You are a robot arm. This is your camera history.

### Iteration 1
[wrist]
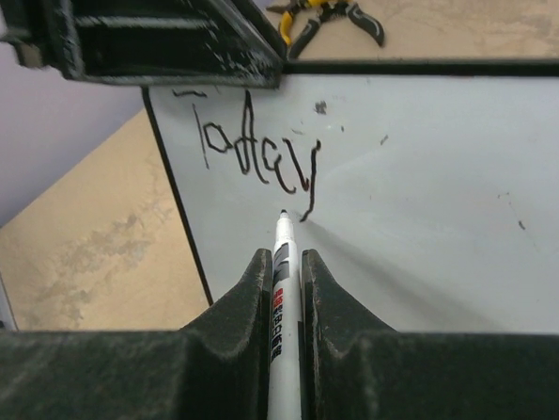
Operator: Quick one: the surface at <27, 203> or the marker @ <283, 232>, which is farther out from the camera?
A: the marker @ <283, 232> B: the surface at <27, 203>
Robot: B
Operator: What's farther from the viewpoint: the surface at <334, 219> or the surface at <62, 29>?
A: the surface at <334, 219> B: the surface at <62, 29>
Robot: A
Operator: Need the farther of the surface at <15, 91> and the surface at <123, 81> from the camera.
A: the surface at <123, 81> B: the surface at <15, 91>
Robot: B

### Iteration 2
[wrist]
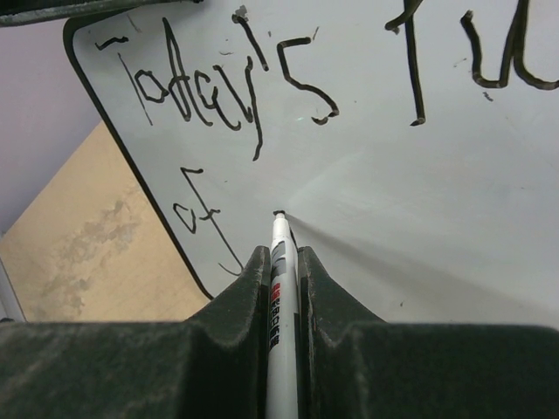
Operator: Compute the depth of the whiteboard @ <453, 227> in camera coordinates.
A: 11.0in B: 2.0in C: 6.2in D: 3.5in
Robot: C

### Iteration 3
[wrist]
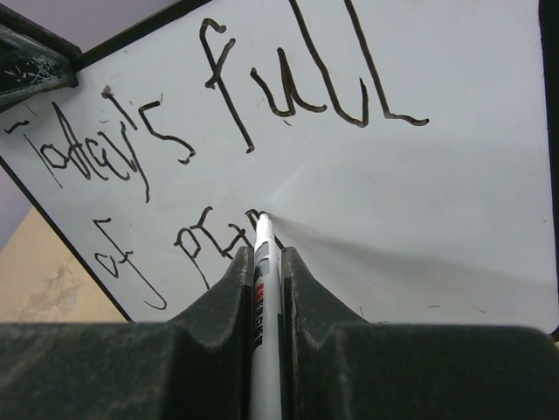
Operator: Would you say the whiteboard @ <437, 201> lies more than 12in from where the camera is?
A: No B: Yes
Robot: A
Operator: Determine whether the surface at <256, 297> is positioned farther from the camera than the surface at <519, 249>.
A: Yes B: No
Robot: B
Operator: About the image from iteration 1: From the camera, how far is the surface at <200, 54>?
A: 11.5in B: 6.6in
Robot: B
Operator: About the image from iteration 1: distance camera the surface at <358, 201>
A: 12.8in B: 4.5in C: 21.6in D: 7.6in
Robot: D

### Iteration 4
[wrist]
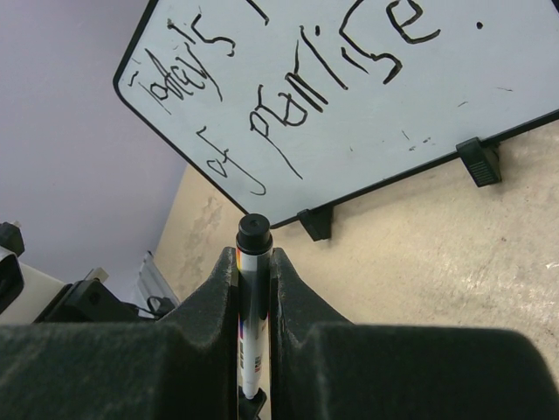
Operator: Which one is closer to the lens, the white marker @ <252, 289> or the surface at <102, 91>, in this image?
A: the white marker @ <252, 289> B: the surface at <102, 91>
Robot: A
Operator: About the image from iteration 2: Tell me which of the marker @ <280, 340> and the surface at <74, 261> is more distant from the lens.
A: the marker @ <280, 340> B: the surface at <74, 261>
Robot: B
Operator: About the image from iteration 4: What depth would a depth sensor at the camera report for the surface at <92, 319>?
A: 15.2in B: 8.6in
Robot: B
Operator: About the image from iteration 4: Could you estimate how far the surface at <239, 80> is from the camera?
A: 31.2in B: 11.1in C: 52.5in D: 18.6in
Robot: B
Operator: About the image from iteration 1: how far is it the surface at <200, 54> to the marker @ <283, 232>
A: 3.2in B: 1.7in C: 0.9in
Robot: A
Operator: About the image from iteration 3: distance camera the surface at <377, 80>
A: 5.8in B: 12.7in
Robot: A
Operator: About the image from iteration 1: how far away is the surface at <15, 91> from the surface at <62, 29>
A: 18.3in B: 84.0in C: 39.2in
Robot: A
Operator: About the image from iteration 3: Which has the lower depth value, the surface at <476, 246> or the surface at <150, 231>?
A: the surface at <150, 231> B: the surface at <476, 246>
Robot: B
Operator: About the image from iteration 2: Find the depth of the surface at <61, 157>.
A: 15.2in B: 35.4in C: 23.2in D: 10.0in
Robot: C
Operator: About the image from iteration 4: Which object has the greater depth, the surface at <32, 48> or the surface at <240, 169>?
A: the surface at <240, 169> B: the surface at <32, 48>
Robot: B
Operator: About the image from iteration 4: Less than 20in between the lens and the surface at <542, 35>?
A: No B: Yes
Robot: B
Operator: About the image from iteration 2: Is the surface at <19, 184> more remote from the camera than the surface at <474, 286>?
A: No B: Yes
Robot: B
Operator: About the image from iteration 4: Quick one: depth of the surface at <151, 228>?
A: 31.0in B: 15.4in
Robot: A
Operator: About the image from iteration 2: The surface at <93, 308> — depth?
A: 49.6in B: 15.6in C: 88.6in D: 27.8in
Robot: B
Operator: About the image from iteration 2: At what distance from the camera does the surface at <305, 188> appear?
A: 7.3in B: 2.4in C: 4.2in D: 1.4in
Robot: A
